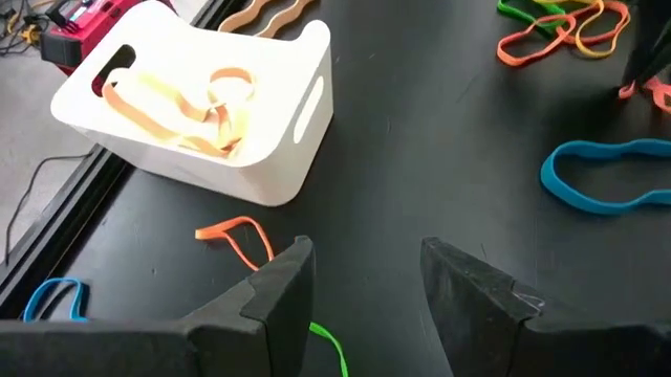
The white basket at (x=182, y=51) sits 30.2 cm from the gripper's fingertips.
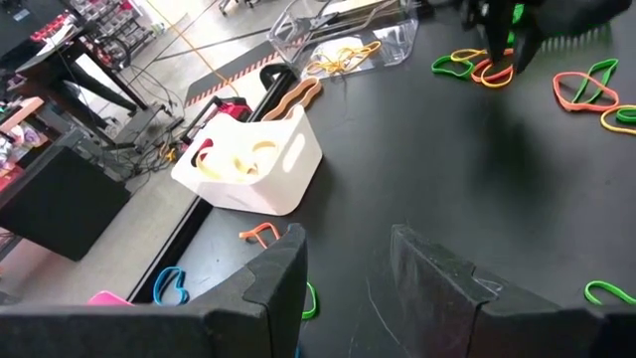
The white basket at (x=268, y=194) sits 29.5 cm from the gripper's fingertips.
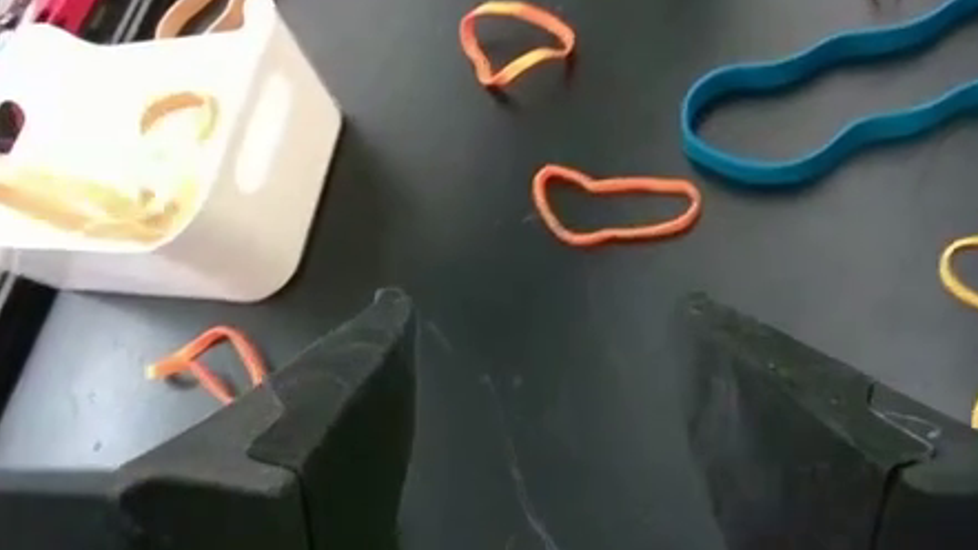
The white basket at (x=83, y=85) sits 41.1 cm from the gripper's fingertips.
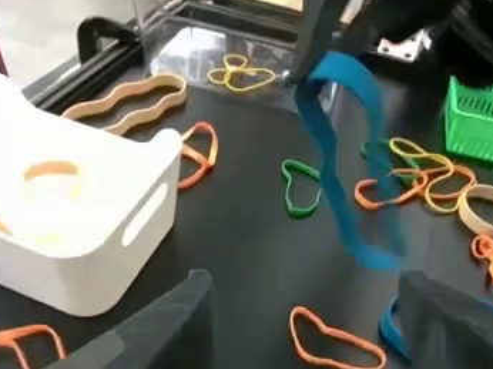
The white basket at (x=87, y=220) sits 31.1 cm from the gripper's fingertips.
